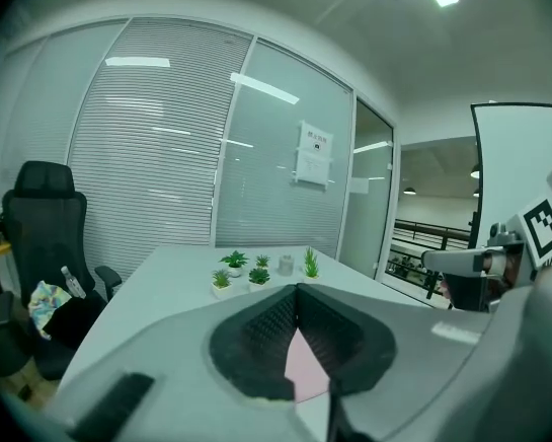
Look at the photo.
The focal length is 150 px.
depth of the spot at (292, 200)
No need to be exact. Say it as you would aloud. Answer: one hundred fourteen centimetres
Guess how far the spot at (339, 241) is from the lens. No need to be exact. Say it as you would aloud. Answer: one hundred forty centimetres
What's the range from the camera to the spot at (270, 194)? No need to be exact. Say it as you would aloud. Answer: one hundred seven centimetres
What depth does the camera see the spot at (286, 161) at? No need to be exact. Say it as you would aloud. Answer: one hundred seven centimetres
